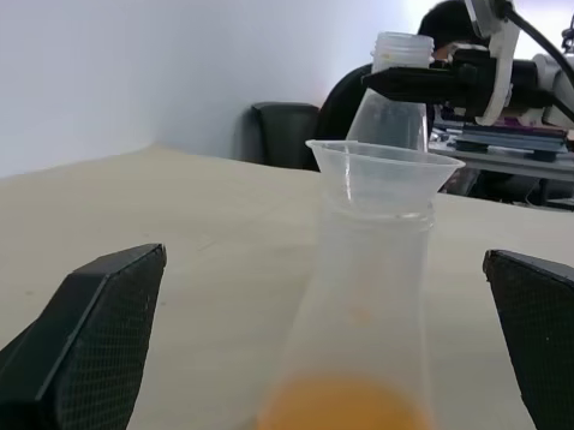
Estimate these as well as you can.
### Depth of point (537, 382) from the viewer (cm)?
I'd say 7.6 centimetres.

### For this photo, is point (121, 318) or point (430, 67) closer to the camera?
Point (121, 318) is closer to the camera.

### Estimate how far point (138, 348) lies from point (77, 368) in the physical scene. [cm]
My estimate is 2.2 centimetres.

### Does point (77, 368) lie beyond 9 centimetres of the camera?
no

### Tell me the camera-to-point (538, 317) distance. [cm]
I'd say 8.0 centimetres.

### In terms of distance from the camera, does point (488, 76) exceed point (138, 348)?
yes

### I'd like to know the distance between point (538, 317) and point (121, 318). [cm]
I'd say 7.0 centimetres.

